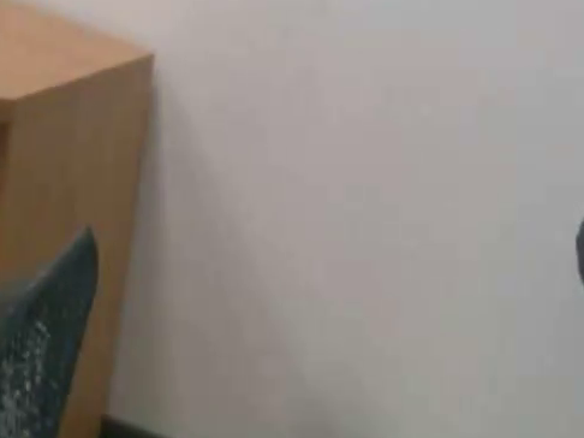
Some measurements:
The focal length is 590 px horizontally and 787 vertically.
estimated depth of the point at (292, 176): 0.737 m
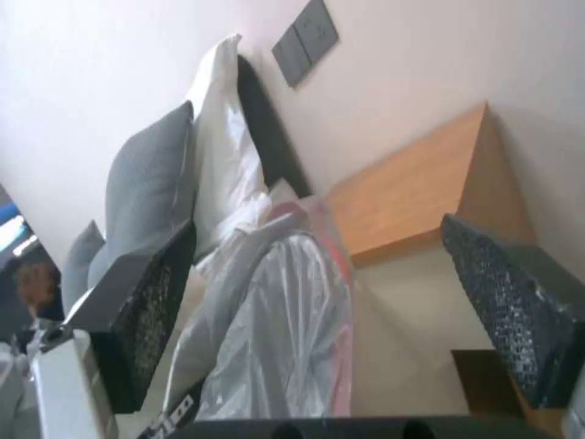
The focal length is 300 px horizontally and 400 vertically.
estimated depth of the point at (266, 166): 0.861 m
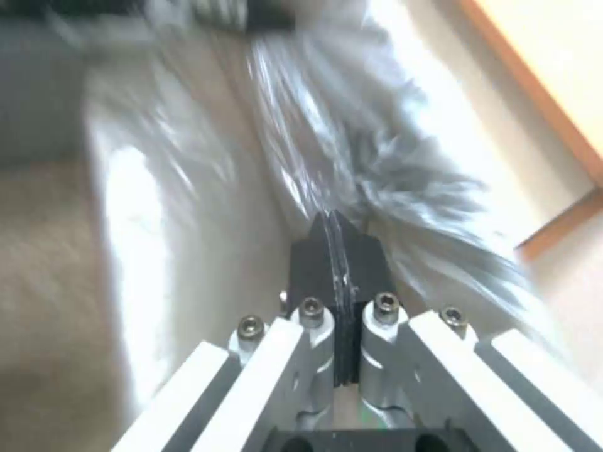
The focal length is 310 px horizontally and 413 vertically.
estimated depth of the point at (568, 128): 0.247 m
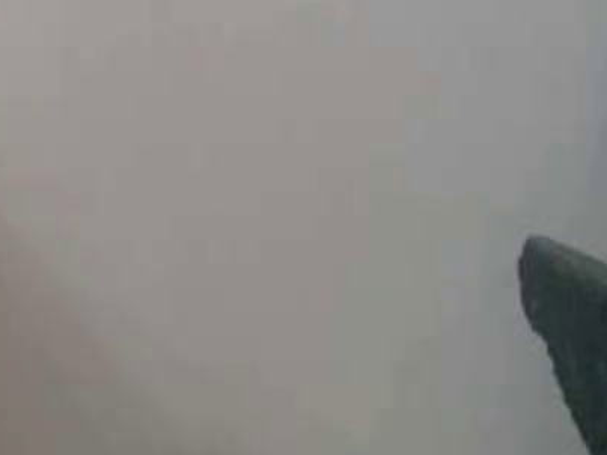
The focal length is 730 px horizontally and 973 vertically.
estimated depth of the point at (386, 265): 0.897 m
